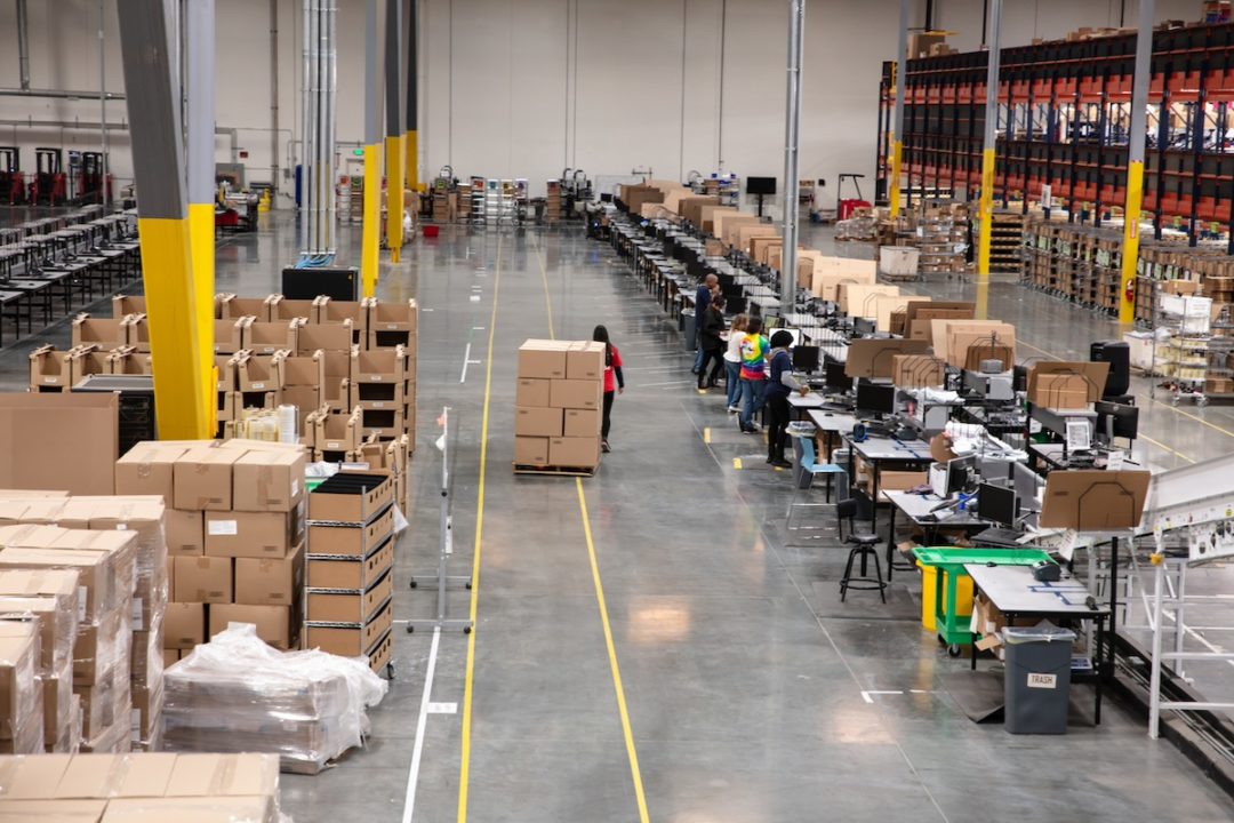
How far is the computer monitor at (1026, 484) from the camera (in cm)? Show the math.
Endpoints: (1023, 463), (1023, 509)
True size ≈ 35.2 cm
Apparent size = 509 − 463 = 46 px
Focal length ≈ 1530 px
Distance = focal length × true size / apparent size = 1530 × 35.2 / 46 = 1170.8 cm
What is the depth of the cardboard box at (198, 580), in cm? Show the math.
Endpoints: (170, 579), (234, 579)
True size ≈ 39.1 cm
Apparent size = 234 − 170 = 64 px
Distance = focal length × true size / apparent size = 1530 × 39.1 / 64 = 934.7 cm
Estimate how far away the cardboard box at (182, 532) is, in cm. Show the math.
Endpoints: (184, 510), (184, 555)
True size ≈ 28.0 cm
Apparent size = 555 − 510 = 45 px
Distance = focal length × true size / apparent size = 1530 × 28.0 / 45 = 952.0 cm
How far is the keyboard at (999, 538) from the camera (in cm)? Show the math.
Endpoints: (970, 542), (1021, 544)
True size ≈ 39.3 cm
Apparent size = √((1021 − 970)² + (544 − 542)²) = 51 px
Distance = focal length × true size / apparent size = 1530 × 39.3 / 51 = 1179.0 cm
